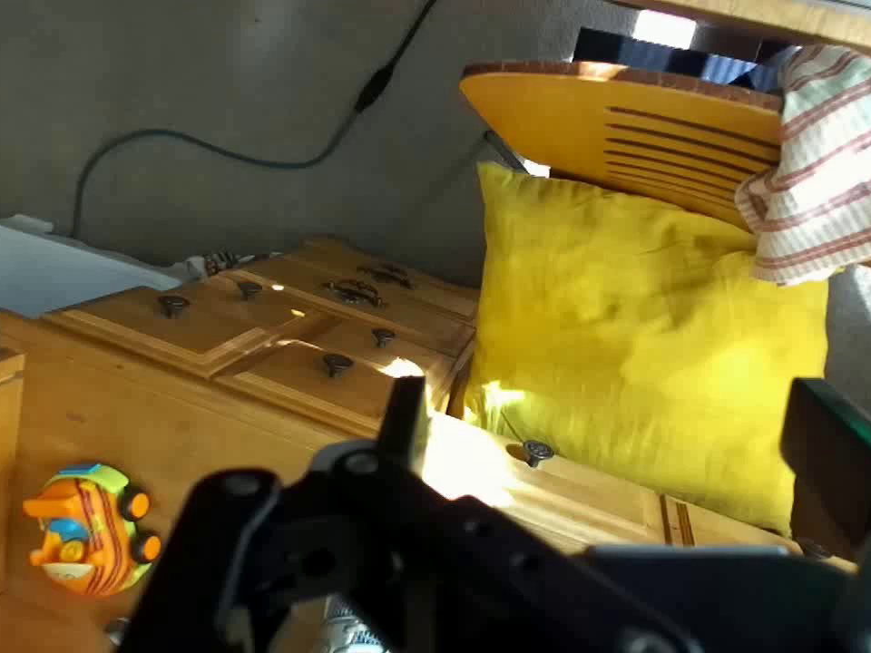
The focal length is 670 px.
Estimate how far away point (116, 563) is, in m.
0.585
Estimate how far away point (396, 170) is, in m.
1.244
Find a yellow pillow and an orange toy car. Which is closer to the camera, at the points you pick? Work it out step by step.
Yellow pillow: pixel (645, 326), depth: about 71.9 cm
Orange toy car: pixel (87, 536), depth: about 57.8 cm
Depths: 57.8 < 71.9
Answer: orange toy car
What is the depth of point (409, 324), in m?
0.942
